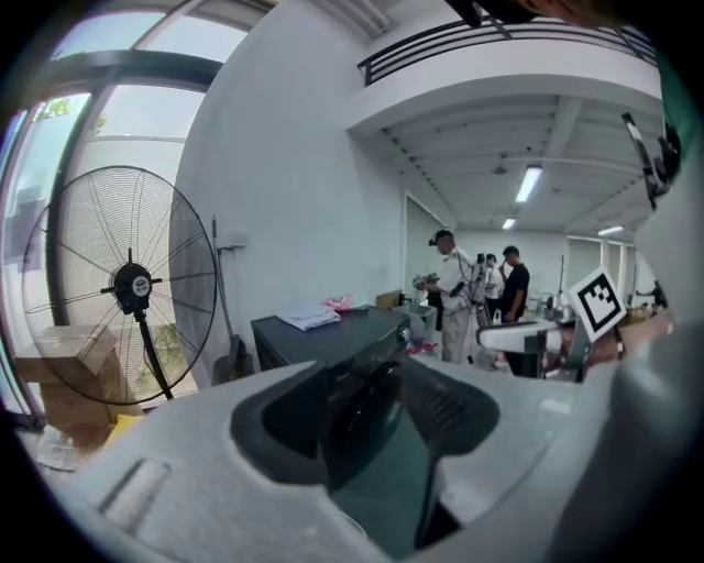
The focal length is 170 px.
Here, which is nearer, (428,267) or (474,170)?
(474,170)

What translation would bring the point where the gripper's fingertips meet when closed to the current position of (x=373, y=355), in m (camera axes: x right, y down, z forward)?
(0.048, 0.216, 0.422)

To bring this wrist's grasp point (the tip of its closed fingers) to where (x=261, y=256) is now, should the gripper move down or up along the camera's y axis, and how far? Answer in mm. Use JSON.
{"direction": "up", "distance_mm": 174}

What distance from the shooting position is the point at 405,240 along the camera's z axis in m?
2.217

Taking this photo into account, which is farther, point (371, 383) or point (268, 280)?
point (268, 280)

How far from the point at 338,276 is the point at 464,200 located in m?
3.558

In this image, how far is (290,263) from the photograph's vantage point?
41.84 inches

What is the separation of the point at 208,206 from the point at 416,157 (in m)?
2.470

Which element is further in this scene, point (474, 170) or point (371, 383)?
point (474, 170)

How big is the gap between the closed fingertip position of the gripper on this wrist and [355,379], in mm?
452

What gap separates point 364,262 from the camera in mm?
1644

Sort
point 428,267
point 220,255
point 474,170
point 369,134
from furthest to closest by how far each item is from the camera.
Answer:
1. point 428,267
2. point 474,170
3. point 369,134
4. point 220,255

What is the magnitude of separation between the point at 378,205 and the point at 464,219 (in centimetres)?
423.8

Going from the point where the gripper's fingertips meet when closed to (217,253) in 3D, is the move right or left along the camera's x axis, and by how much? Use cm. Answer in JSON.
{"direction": "left", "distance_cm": 72.4}

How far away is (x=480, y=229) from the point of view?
4414 mm

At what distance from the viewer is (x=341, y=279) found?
4.683ft

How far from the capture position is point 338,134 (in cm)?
120.0

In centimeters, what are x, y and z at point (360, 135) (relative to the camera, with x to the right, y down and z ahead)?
(3.1, -140.2, 135.2)

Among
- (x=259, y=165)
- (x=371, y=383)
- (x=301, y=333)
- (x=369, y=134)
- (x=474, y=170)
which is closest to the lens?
(x=371, y=383)

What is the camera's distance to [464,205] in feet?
11.113

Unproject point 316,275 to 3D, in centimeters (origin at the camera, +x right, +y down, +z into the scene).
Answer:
(-30.8, -1.1, 122.8)

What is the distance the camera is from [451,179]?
2412 mm

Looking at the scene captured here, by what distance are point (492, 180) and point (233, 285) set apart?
11.895 ft

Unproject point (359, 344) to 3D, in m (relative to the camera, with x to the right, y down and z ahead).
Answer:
(0.007, 0.220, 0.513)

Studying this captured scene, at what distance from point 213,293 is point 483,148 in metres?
2.928

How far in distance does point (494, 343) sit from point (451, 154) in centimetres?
257.3

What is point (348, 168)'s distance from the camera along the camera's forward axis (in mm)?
1340
